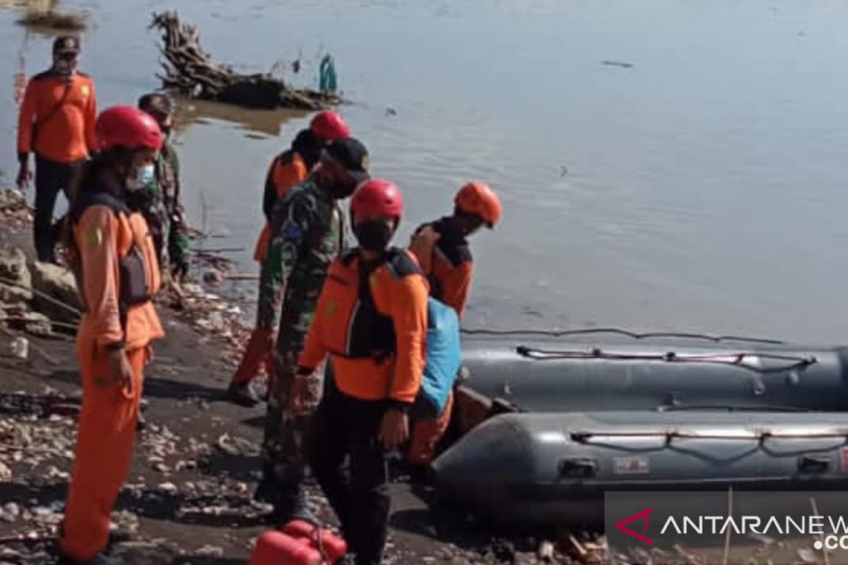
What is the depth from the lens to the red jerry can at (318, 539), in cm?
517.2
